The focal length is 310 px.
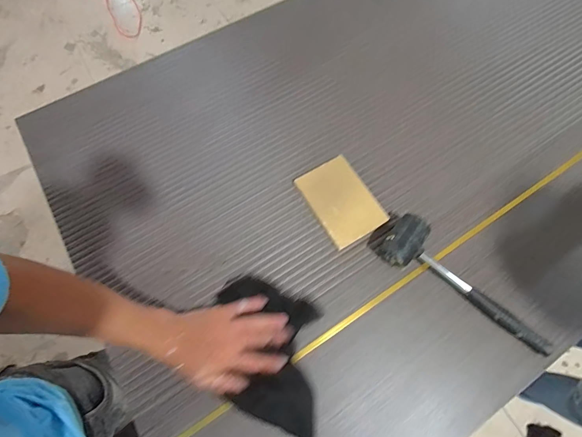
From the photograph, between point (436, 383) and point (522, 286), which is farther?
point (522, 286)

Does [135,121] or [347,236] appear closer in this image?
[347,236]

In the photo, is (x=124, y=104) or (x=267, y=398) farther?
(x=124, y=104)

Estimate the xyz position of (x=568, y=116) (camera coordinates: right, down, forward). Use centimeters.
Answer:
(54.2, -20.0, 63.0)

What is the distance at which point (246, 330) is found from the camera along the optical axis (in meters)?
0.438

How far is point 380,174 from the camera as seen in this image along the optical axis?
55.5 cm

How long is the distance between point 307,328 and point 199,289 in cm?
17.2

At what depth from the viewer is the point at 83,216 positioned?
517 mm

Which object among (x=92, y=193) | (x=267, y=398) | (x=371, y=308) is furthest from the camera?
(x=92, y=193)

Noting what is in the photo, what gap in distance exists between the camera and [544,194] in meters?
0.545

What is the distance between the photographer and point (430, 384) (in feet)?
1.461

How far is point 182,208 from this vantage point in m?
0.525

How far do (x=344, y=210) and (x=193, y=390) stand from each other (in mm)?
344

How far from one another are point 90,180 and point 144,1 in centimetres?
208.3

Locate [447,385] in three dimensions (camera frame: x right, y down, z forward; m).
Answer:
(0.212, 0.227, 0.445)

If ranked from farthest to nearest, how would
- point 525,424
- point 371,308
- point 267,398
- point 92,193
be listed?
point 525,424
point 92,193
point 371,308
point 267,398

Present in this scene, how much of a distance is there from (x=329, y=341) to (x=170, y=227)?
0.305 m

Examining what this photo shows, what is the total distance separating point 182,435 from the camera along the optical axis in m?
0.416

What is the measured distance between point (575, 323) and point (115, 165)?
77.2 centimetres

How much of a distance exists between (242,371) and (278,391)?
5.7cm

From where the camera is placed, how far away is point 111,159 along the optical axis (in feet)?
1.821

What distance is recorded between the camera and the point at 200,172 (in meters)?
0.546

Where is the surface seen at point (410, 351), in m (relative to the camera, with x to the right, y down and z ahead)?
(0.168, 0.187, 0.457)
